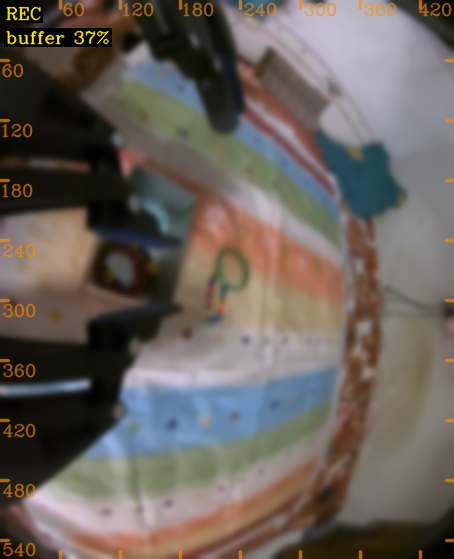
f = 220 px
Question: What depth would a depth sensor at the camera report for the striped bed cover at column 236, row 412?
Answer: ~32.2 centimetres

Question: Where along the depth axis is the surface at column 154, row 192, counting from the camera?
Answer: ~23.9 centimetres

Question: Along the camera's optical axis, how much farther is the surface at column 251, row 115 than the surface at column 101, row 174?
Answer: ~40.3 centimetres

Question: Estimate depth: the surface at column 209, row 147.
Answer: ~34.7 centimetres

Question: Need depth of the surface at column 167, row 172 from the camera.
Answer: ~28.2 centimetres

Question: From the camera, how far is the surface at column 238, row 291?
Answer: ~35.9 centimetres

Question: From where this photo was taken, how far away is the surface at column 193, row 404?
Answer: ~27.8 centimetres

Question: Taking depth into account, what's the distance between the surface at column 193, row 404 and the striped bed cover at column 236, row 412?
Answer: ~9.3 centimetres

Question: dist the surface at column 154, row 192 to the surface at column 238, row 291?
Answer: ~20.5 centimetres

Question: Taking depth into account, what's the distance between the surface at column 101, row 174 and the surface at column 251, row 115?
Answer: ~58.7 centimetres

